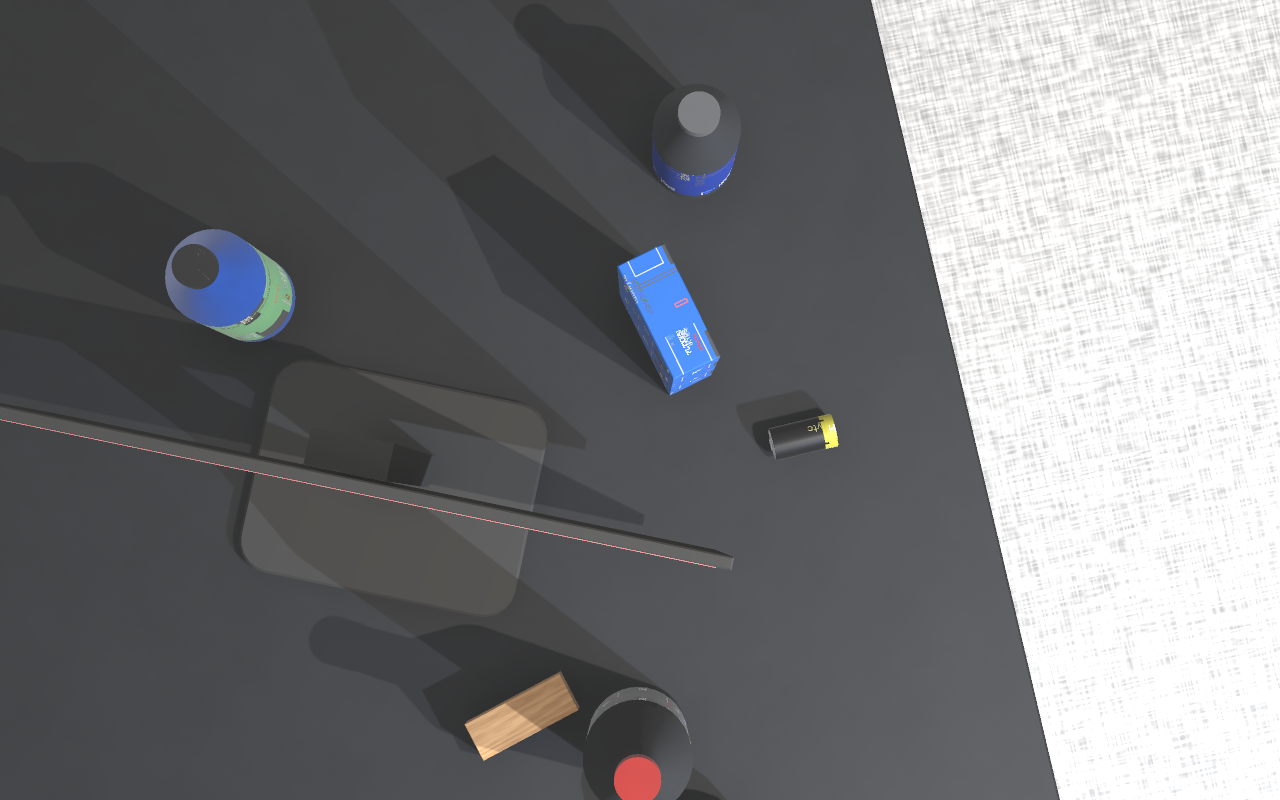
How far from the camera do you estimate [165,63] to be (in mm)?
1627

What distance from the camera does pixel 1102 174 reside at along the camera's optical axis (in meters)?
2.264

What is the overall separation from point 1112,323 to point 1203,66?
305mm

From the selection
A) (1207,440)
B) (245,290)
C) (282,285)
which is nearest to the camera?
(245,290)

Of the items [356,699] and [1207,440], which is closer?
[356,699]

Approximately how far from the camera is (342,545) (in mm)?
1595

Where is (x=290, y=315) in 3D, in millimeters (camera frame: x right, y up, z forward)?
(-275, 67, 1611)

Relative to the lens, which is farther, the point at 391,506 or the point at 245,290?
the point at 391,506

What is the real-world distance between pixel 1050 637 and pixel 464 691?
86.5 centimetres

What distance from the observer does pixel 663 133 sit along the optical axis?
148.2 cm

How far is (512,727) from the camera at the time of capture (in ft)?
5.145

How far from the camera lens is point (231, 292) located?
1.445 metres

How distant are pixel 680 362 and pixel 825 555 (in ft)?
0.858

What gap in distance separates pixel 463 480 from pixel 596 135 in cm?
29.3

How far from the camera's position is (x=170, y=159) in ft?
5.323

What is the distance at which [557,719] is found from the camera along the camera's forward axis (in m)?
1.568

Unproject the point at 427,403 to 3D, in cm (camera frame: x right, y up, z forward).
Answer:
(-16.6, -0.3, 160.1)

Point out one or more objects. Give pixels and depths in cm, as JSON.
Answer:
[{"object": "block", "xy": [522, 715], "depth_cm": 156.9}]
